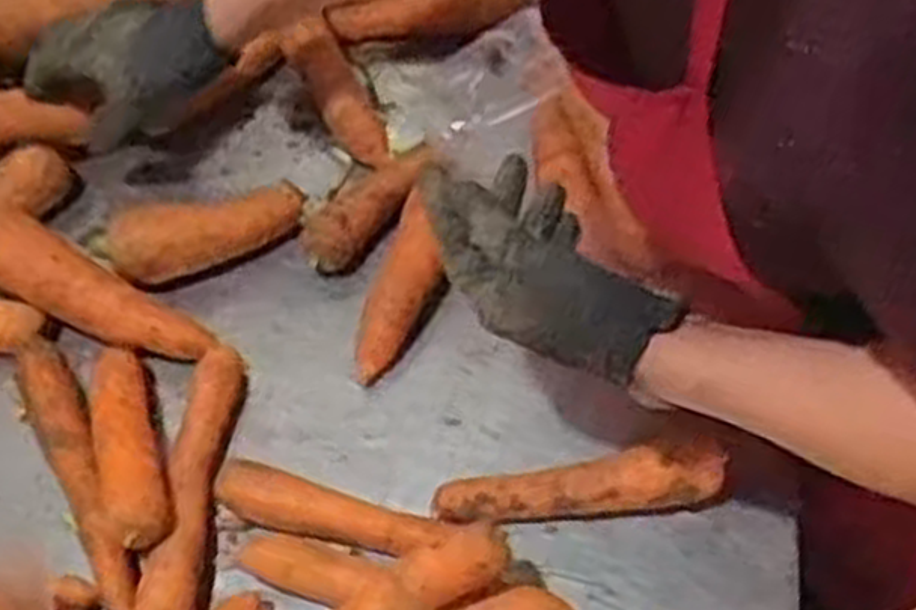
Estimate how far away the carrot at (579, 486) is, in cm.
73.8
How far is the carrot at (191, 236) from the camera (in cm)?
83.2
